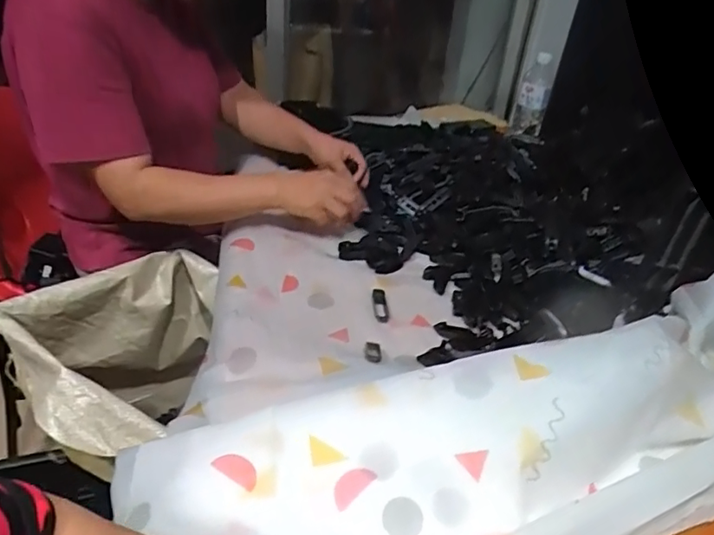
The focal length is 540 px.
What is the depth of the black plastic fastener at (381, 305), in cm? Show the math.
Endpoints: (376, 288), (383, 323)
Actual size ≈ 4.4 cm
Size in pixels = √((383 - 376)² + (323 - 288)²) = 36 px
Depth = focal length × actual size / size in pixels = 540 × 4.4 / 36 = 66.0 cm
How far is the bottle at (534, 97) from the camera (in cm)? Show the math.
Endpoints: (544, 51), (521, 132)
Actual size ≈ 17.8 cm
Size in pixels = √((544 - 521)² + (132 - 51)²) = 84 px
Depth = focal length × actual size / size in pixels = 540 × 17.8 / 84 = 114.4 cm
